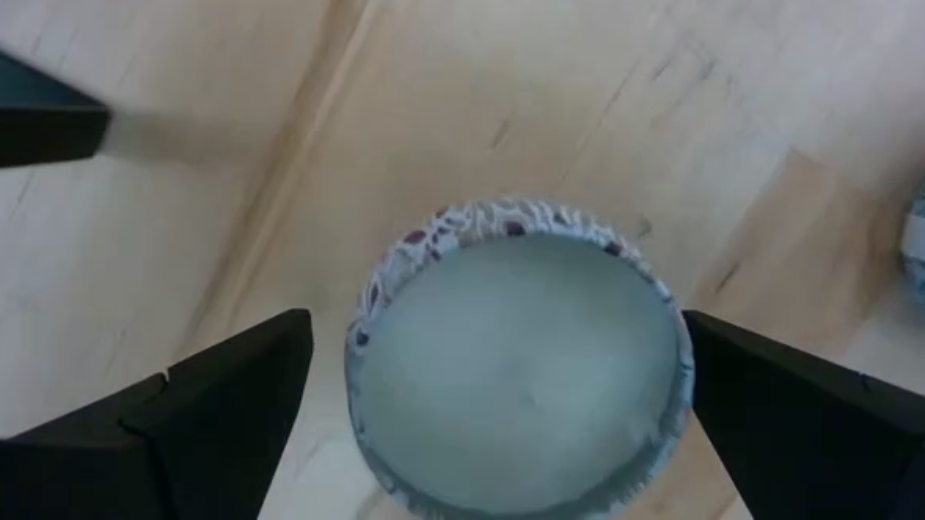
- teleop check: sideways distance from claw to the white tealight at (523, 355)?
- Right 0.3 centimeters.
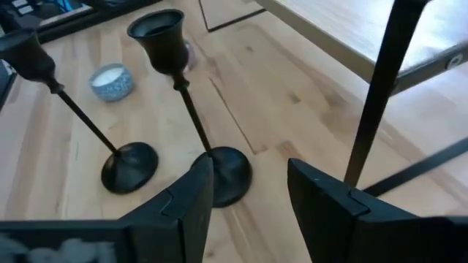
- teleop check: sideways distance from claw to the blue-patterned tealight at (111, 80)?
A) left 19.2 centimeters B) right 19.2 centimeters
- A
